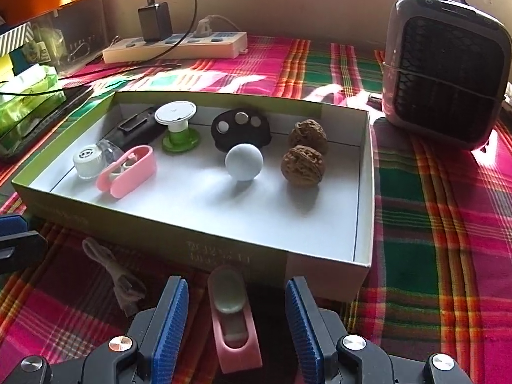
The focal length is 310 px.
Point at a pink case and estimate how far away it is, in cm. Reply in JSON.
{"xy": [127, 172], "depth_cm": 20.8}
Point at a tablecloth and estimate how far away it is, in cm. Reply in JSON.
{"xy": [484, 251], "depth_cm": 15.5}
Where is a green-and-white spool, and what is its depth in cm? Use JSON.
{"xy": [177, 125], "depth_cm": 23.4}
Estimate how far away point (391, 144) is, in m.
0.239
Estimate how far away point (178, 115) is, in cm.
22.9
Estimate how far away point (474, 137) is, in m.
0.204
